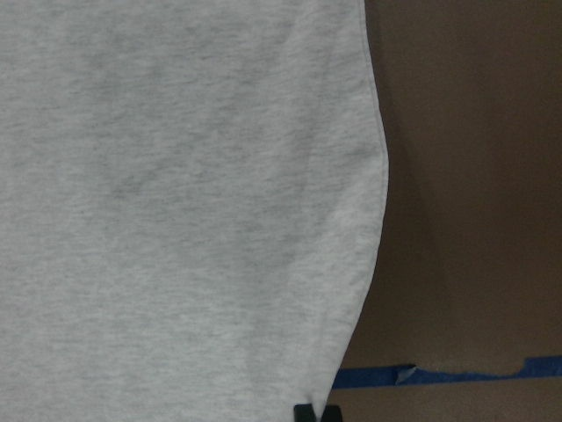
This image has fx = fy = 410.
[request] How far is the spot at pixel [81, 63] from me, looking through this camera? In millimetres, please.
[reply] 201 millimeters
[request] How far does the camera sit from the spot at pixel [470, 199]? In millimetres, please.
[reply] 193 millimeters
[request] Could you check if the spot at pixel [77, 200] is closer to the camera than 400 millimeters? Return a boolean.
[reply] True
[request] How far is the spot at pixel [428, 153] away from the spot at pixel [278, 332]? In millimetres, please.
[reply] 113 millimeters
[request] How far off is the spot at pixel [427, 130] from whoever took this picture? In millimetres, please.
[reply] 193 millimeters
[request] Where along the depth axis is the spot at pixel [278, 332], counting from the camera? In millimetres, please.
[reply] 199 millimeters
